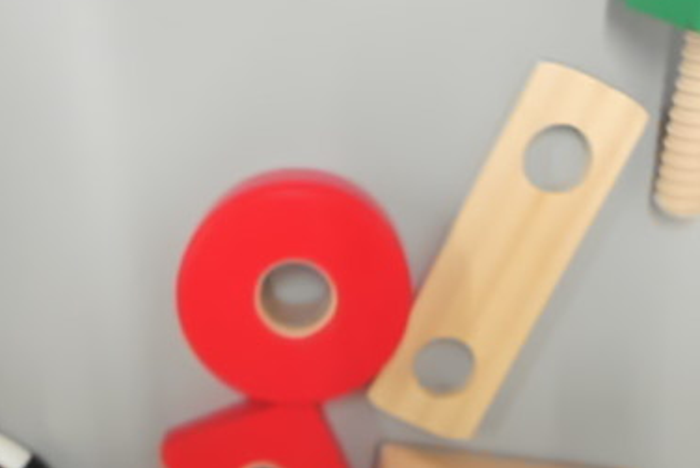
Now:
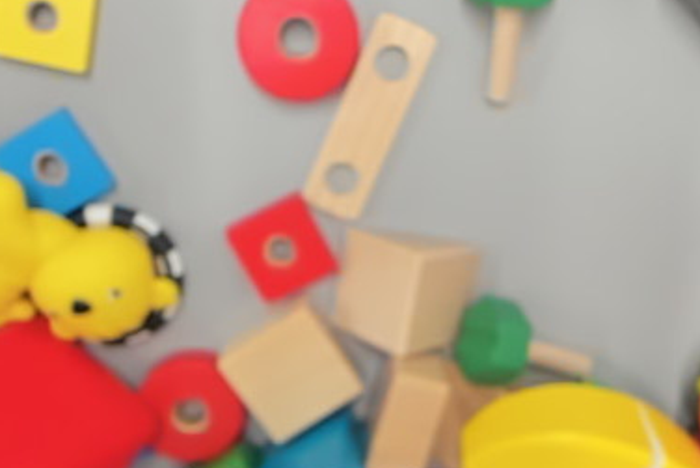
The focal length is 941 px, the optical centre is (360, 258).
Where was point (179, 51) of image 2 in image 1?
[55, 127]
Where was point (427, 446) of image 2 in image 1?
out of view
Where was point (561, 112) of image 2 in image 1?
out of view
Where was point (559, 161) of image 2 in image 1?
out of view
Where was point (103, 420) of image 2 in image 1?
out of view
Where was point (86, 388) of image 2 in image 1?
out of view
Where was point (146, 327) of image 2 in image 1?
out of view
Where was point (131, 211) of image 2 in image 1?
out of view
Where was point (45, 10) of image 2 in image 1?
out of view
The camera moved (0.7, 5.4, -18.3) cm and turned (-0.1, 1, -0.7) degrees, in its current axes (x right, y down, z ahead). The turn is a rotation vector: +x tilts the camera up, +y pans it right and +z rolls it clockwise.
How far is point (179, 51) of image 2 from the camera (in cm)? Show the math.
In image 1: (55, 127)
Lens distortion: small
Corrected for the turn = (55, 127) rotated by (0.1, -1, 0.7) degrees = (38, 121)
Shift in x = 38 - 179 = -141 px
Pixels from centre = 38 - 360 = -322 px
Depth = (focal length * move right - pixels from centre * move ahead) / shift = (941 * 0.7 - (-322) * (-18.3)) / (-141) = (658.7 - 5892.6) / (-141) = -5233.9 / (-141) = 37.1 cm
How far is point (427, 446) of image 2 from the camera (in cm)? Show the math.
In image 1: out of view, so can't triangulate
Depth: about 37.6 cm
